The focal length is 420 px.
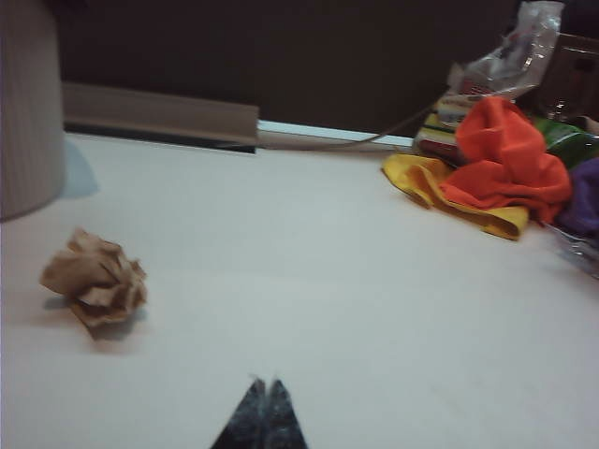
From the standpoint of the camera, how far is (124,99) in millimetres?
735

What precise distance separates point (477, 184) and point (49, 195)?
1.768 feet

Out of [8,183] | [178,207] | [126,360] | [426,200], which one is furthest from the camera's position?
[426,200]

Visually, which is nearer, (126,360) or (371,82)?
(126,360)

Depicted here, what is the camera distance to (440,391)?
0.996 ft

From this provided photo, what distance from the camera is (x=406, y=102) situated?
0.801m

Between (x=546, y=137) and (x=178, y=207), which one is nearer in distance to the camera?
(x=178, y=207)

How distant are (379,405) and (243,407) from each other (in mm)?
91

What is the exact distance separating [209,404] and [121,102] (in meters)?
0.622

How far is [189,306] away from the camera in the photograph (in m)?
0.351

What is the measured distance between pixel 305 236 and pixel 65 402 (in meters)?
0.279

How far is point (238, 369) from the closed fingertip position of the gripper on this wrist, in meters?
0.216

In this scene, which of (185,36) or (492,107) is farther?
(185,36)

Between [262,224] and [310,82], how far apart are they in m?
0.383

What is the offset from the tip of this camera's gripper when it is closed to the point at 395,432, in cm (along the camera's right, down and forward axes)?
(6.6, 9.5, 17.4)

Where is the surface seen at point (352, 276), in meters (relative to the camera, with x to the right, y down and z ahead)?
(0.047, 0.052, 0.418)

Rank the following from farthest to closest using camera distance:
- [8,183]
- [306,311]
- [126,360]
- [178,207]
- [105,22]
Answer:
[105,22] > [178,207] > [8,183] > [306,311] > [126,360]

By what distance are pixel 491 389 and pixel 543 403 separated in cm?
3.5

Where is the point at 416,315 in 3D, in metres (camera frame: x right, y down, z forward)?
(0.099, 0.082, 0.376)

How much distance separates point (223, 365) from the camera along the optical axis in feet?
0.987

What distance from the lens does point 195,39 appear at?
720mm

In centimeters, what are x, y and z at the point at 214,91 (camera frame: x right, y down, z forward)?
(-16.1, -23.7, 76.5)

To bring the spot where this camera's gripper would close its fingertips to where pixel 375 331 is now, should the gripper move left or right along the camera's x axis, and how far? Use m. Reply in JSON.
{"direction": "right", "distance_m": 0.067}

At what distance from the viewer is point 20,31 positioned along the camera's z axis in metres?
0.367

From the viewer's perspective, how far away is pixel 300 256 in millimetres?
438

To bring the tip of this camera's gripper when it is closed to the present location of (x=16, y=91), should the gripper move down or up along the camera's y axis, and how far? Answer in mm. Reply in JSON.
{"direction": "up", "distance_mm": 157}

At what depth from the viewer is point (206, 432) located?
0.833ft
